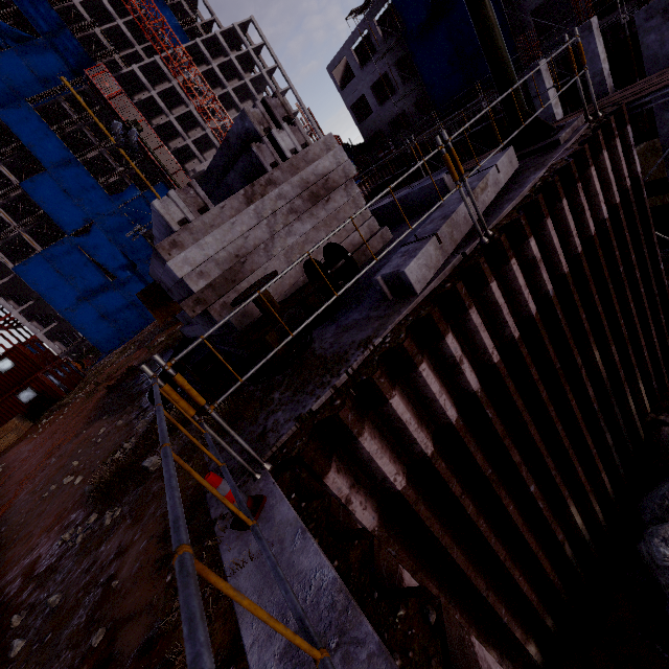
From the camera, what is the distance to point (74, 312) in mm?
48406

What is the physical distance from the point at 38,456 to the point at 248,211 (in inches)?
467

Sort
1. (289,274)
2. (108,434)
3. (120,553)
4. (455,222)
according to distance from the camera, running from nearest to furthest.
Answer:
(120,553), (455,222), (289,274), (108,434)

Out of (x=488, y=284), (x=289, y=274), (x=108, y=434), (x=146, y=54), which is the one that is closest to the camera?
(x=488, y=284)

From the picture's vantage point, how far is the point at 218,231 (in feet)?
18.1

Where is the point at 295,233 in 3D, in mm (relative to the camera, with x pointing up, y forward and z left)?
(1848, 6129, 718)

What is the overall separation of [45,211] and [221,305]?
2286 inches

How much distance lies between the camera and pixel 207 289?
5582 mm

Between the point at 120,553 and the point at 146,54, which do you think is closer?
the point at 120,553

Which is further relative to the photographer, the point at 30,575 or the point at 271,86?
the point at 271,86

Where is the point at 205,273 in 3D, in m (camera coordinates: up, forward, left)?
(0.99, 5.44, 2.10)

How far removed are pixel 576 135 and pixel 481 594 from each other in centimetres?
721

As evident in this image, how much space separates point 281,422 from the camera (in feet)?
11.7

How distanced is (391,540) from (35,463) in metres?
12.5

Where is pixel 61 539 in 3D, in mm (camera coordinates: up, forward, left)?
(-2742, 4465, 3649)

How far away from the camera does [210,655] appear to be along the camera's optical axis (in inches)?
18.5

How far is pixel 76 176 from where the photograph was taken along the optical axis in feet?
156

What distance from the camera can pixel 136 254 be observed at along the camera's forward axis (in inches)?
2039

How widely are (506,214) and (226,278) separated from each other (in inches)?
176

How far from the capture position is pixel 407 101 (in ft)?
114

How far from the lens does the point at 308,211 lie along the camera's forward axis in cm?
620

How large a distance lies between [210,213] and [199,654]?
587 cm

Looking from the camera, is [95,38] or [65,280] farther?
[95,38]
